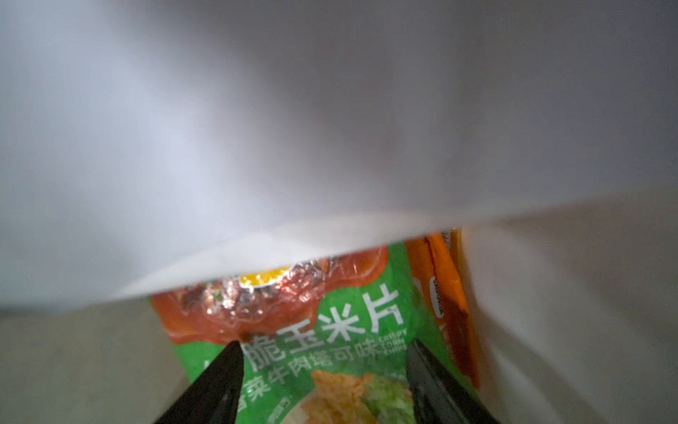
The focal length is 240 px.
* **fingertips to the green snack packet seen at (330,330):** 8 millimeters
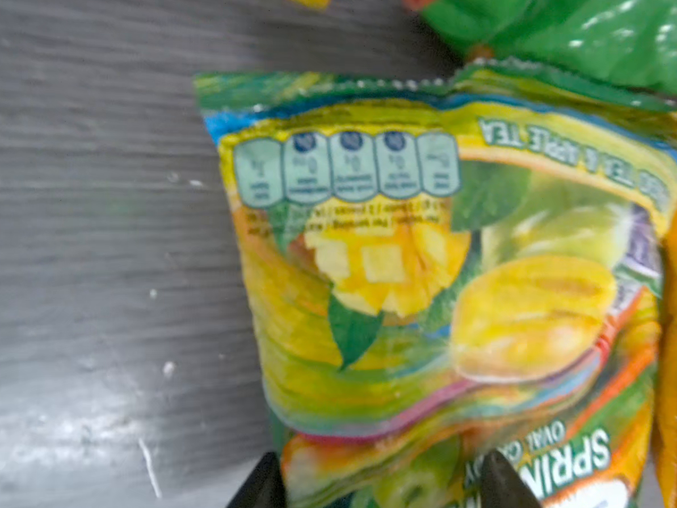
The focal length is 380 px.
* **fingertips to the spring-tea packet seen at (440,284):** 48 millimeters
